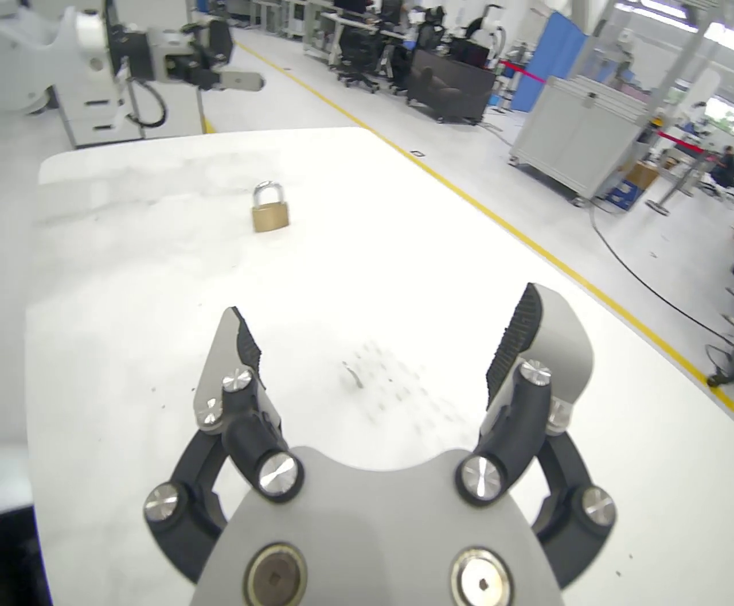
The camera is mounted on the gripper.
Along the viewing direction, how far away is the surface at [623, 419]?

25.8 cm

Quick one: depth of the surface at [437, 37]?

353.2 cm

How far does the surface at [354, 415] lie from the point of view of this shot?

21.7 cm

